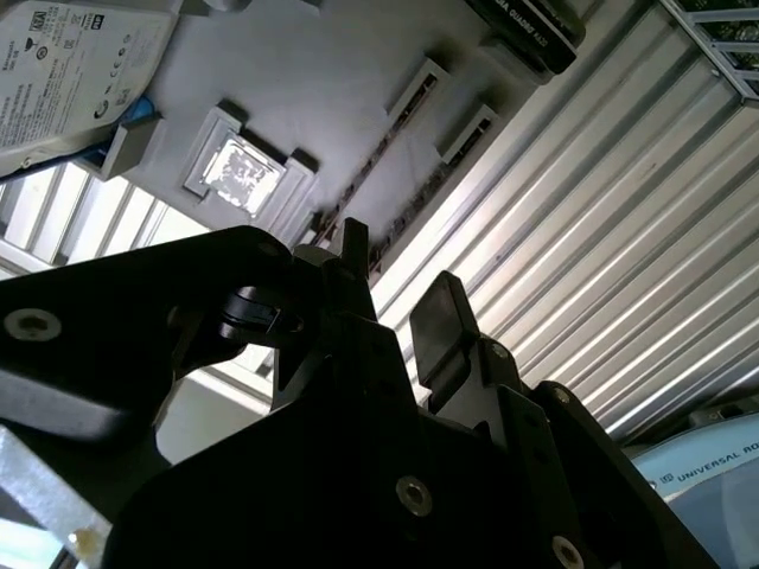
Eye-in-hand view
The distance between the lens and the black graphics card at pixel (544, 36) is 7.0 inches.
